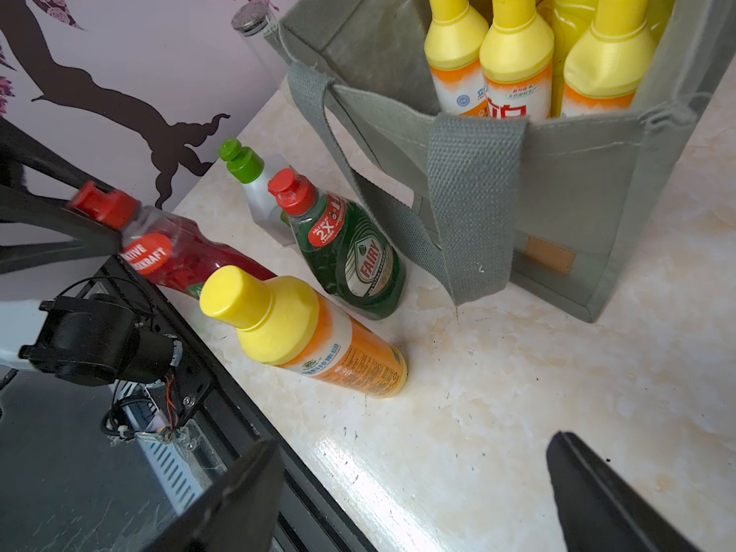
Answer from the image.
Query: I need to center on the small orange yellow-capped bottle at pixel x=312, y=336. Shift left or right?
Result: That's left.
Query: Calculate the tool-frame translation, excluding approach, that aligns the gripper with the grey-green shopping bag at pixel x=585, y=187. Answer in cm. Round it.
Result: The in-plane displacement from the gripper axis to the grey-green shopping bag at pixel x=585, y=187 amounts to 9 cm right and 5 cm up.
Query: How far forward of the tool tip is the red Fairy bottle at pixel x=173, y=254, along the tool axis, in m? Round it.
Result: Roughly 0.15 m.
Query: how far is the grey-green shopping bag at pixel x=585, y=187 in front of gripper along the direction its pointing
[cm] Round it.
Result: About 11 cm along the axis.
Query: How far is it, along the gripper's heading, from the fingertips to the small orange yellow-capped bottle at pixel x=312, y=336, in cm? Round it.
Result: About 11 cm, forward only.
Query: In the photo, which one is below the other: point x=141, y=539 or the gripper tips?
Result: Point x=141, y=539 appears below the gripper tips in the photo.
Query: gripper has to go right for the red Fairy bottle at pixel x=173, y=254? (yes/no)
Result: no
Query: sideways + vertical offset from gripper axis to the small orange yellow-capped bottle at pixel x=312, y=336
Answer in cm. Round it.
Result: The alignment correction needed for the small orange yellow-capped bottle at pixel x=312, y=336 in gripper coordinates is 7 cm left and 4 cm down.
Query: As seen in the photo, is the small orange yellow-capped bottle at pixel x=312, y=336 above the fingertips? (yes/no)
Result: Yes.
